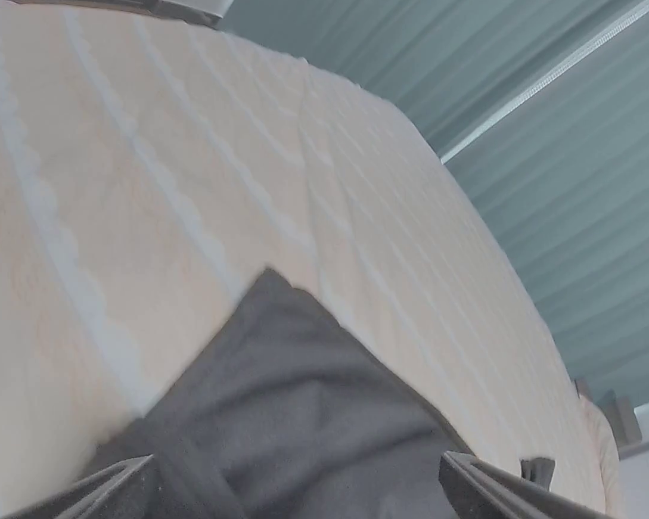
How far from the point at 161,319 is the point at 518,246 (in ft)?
5.259

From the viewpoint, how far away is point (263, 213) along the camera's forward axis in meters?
0.232

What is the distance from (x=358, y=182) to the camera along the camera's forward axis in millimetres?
399

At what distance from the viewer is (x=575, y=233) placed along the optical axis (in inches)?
48.62

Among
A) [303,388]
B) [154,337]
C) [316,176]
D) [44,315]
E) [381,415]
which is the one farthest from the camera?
[316,176]

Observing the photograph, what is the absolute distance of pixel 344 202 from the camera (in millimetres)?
333

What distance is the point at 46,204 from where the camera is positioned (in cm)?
11.8

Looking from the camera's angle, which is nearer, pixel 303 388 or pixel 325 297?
pixel 303 388

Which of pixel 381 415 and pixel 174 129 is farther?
pixel 174 129

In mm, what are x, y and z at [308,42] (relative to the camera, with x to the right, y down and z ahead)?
(-66, -1179, 1523)

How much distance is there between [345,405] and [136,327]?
0.396ft

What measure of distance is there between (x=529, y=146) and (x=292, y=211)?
1434 millimetres

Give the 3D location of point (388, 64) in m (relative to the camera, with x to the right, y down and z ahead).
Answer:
(0.316, -0.951, 1.392)

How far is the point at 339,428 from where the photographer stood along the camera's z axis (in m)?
0.154

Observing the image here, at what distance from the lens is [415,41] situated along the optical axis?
129.7 centimetres

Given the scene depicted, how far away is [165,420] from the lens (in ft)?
0.336

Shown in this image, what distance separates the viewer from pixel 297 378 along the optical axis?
15.5 cm

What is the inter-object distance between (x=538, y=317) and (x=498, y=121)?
0.855 metres

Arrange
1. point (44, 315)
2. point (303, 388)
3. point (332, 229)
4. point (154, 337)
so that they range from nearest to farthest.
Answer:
point (44, 315) < point (154, 337) < point (303, 388) < point (332, 229)

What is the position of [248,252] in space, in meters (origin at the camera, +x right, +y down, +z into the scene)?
(-0.049, -0.005, 0.197)

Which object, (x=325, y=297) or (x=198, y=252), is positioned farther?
(x=325, y=297)

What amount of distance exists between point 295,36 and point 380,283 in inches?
70.41

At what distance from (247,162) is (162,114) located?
0.262ft
